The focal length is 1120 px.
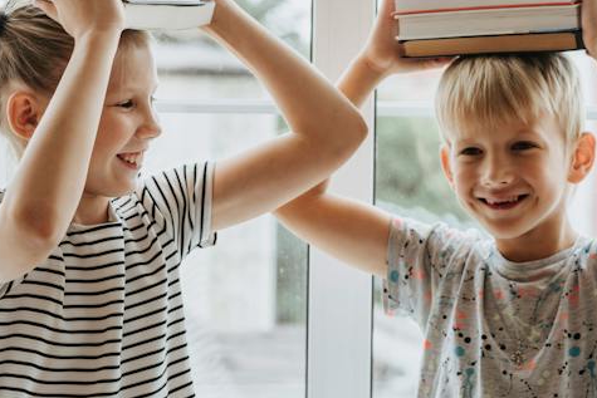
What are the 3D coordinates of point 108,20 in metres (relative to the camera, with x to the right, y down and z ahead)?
(-0.22, -0.21, 1.30)

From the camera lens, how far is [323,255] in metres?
1.80

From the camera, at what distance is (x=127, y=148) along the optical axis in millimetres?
1460

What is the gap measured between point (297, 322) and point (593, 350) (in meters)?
0.52

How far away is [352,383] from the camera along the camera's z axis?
182 centimetres

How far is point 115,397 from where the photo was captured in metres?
1.42

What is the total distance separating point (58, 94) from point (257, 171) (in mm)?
341

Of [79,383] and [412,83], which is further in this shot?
[412,83]

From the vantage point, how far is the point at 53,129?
1272 millimetres

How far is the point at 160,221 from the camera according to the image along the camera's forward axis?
1528 millimetres

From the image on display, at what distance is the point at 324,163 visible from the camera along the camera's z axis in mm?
1534

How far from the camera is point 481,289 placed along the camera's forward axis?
155 centimetres

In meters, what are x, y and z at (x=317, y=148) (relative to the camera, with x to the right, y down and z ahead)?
(0.03, -0.07, 1.53)

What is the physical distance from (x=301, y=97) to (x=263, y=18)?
33 cm

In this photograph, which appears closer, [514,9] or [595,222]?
[514,9]

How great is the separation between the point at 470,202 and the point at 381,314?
365 mm

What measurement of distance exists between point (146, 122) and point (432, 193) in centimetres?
57

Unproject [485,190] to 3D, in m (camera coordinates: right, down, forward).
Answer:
(0.25, -0.01, 1.51)

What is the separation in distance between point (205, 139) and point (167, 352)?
0.43 meters

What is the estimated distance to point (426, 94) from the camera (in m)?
1.81

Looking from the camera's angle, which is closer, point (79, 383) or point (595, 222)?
point (79, 383)
